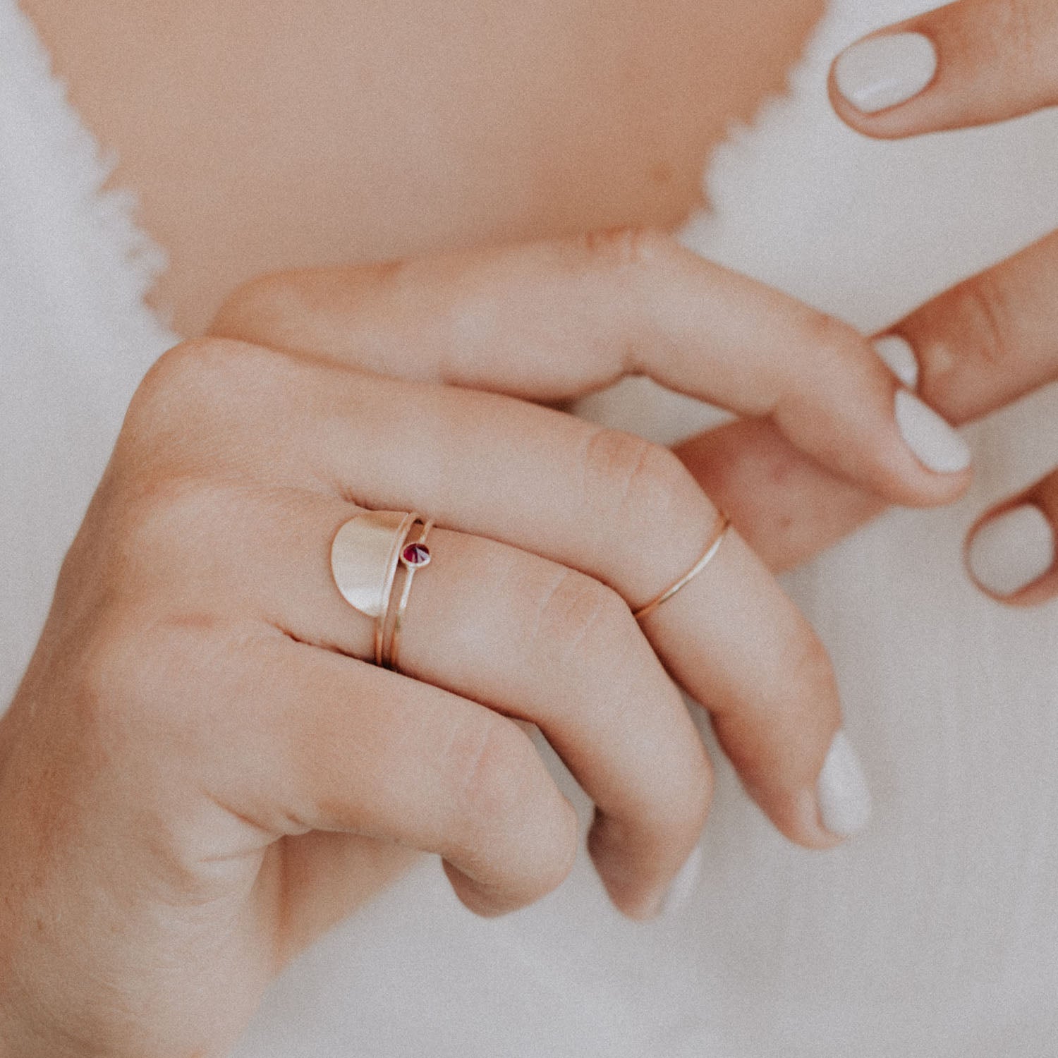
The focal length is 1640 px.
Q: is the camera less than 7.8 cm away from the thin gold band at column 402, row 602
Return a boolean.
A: false
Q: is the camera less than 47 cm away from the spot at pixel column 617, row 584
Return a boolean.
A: true
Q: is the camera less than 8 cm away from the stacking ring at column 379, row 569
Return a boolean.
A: false
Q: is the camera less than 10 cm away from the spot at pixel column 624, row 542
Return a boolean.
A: false
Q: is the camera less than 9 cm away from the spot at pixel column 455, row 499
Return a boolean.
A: false
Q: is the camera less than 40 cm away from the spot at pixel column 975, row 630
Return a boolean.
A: true
